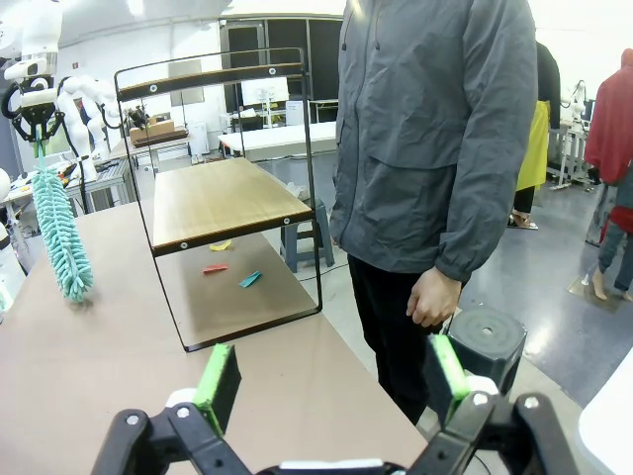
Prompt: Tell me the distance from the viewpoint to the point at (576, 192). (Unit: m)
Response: 3.38

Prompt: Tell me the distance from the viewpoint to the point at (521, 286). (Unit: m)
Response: 1.91

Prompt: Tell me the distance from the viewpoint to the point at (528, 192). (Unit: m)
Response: 2.61

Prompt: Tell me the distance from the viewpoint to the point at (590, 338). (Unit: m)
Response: 1.40

